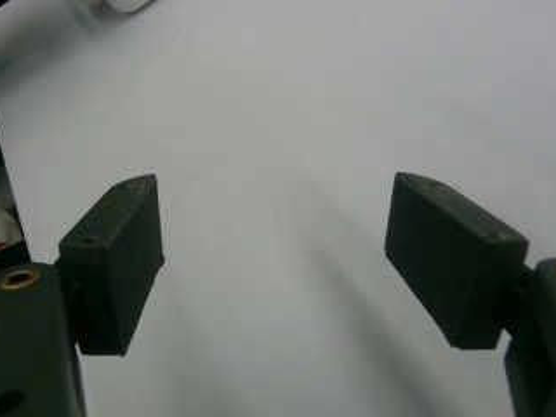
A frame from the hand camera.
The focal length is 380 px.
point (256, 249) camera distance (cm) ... 17.5
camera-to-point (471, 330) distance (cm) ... 8.2
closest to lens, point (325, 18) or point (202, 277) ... point (202, 277)
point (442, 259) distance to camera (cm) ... 8.6
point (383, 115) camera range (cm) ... 19.7
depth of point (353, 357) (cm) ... 14.0
